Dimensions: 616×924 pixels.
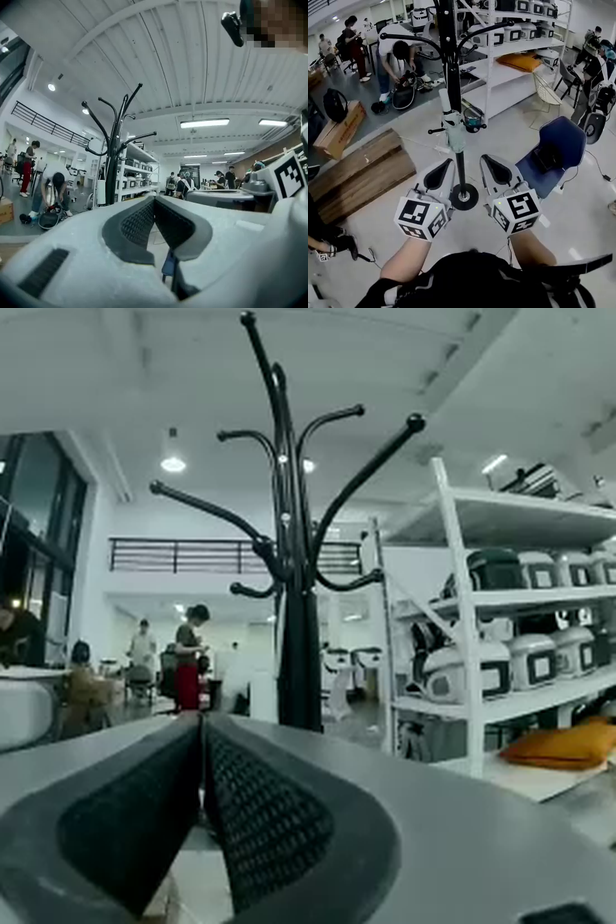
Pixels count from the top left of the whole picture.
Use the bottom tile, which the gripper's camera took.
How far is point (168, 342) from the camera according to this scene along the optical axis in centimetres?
133.9

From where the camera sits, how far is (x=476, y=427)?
238.0 centimetres

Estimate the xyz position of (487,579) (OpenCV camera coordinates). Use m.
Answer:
(0.827, -0.142, 1.554)

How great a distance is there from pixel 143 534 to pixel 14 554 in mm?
1976

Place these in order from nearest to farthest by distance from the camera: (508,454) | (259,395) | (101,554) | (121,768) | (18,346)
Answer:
(121,768), (18,346), (259,395), (508,454), (101,554)

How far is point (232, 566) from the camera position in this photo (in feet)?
16.598

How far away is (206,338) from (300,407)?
34.36 inches

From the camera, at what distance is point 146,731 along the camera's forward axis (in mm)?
96

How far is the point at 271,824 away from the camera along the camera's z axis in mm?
84

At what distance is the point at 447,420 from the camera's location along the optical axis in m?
2.269

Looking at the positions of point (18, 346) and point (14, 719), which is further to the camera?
point (18, 346)

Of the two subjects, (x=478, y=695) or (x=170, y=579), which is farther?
(x=170, y=579)

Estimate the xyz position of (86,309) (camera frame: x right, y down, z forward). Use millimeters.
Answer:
(-1001, -1511, 974)

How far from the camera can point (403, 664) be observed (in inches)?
75.15

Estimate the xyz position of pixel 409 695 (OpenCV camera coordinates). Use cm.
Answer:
(54.5, 42.4, 188.5)

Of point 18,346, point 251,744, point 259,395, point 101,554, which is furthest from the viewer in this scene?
point 101,554

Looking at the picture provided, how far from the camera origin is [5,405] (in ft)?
4.176

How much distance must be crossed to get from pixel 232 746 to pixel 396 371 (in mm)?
2434

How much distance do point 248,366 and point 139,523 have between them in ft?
12.387

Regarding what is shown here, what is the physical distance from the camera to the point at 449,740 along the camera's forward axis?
282.9 centimetres

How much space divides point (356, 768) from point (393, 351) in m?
2.309

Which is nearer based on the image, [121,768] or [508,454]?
[121,768]
